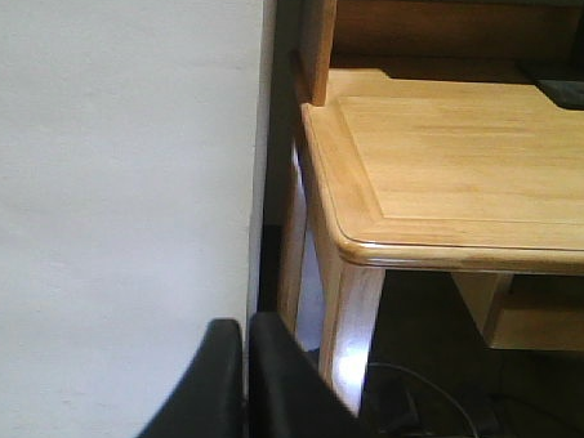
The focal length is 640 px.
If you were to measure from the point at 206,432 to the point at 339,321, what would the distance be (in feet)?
1.693

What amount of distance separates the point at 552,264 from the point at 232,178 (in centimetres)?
39.6

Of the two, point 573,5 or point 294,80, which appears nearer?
point 294,80

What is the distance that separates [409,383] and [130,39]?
3.257 ft

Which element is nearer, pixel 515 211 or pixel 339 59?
pixel 515 211

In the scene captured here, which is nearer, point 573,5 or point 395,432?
point 573,5

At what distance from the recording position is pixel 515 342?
59.3 cm

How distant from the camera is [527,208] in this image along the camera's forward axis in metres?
0.593

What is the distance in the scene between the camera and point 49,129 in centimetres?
74.7

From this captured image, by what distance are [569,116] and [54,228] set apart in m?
0.654

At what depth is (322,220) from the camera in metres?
0.596

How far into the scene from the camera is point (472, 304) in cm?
62.2

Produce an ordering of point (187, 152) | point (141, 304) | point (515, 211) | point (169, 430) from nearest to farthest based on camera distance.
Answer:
1. point (169, 430)
2. point (515, 211)
3. point (187, 152)
4. point (141, 304)

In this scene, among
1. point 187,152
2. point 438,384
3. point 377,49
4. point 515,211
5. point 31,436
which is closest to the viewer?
point 515,211

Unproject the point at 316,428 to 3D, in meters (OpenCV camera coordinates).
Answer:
(0.003, 0.026, 0.081)

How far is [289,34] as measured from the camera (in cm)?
93.0

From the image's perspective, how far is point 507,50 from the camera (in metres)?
0.969

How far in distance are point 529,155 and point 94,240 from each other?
53.6 centimetres

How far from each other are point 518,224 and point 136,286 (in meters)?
0.522

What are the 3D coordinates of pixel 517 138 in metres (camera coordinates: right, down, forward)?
(0.245, -0.088, 0.722)

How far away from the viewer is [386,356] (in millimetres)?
1465

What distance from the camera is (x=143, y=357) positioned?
0.948 m

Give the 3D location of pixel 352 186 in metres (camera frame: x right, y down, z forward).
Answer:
(0.056, -0.031, 0.603)
